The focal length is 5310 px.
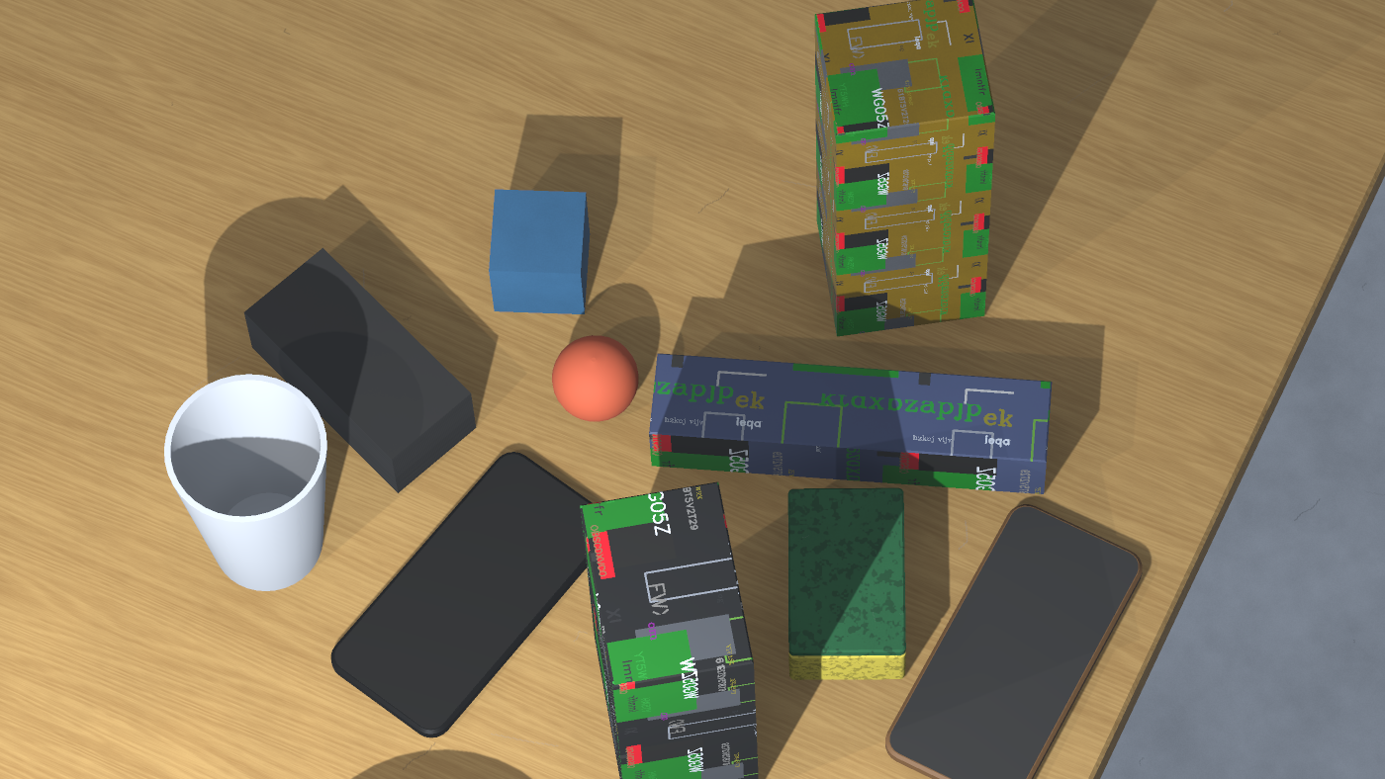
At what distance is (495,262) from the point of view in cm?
262.3

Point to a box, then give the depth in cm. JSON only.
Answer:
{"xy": [850, 423], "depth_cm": 258.7}

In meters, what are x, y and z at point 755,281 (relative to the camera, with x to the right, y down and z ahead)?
(0.032, -0.054, 2.666)

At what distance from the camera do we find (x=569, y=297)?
2.644 m

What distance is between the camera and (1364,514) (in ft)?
11.246

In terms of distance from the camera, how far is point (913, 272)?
2598 mm

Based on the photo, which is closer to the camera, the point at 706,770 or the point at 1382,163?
the point at 706,770

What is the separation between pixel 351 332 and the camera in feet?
8.579

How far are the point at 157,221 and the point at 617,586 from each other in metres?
0.398

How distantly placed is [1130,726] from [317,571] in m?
0.902

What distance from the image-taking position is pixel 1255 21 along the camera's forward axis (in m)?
2.723

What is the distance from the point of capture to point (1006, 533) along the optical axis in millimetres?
2594

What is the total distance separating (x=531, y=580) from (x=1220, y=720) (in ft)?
2.919

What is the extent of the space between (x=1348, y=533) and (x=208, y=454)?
1.082m

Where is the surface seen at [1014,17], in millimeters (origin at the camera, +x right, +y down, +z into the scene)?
(165, -191, 2727)

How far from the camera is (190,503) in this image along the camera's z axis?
8.207 ft

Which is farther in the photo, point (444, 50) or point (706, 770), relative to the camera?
point (444, 50)

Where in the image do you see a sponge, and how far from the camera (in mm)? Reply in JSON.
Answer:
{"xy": [846, 583], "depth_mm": 2553}
